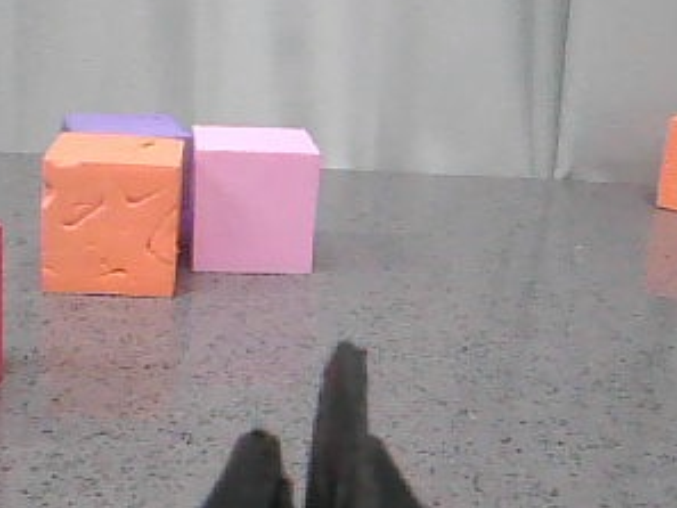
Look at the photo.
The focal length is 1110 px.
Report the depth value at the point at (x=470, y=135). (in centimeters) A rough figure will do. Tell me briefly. 80 centimetres or so.
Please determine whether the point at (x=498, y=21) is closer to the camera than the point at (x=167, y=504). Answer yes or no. No
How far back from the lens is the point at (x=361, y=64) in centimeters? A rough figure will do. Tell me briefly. Roughly 78 centimetres from the viewpoint.
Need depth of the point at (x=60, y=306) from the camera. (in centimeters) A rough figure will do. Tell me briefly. It's about 49 centimetres away.
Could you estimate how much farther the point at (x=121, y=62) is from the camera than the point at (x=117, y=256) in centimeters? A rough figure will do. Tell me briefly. The gap is 26 centimetres.
